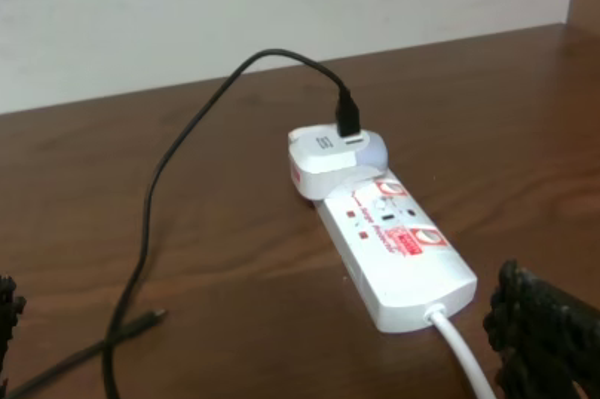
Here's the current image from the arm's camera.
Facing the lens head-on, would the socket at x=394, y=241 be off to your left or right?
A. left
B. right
A
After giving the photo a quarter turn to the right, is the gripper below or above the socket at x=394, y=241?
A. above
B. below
A
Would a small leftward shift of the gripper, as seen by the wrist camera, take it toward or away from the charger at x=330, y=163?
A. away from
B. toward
A
